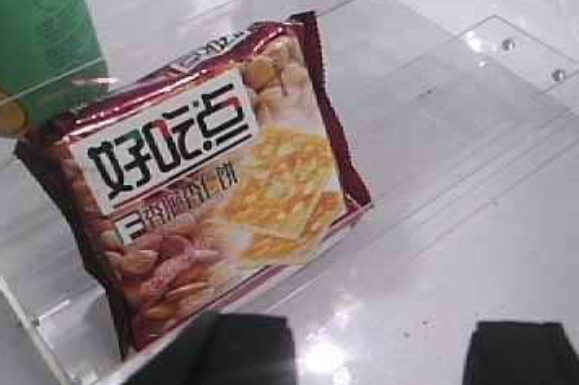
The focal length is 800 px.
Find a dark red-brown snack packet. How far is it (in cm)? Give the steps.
Position in the image: (205, 179)
Endpoints: (78, 243), (335, 117)
Apparent size = √((335 - 78)² + (243 - 117)²) = 286 px
Physical size ≈ 13.6 cm
Distance from the camera = focal length × physical size / apparent size = 800 × 13.6 / 286 = 38.0 cm
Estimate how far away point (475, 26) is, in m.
0.590
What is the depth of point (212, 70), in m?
0.353
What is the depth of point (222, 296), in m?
0.391
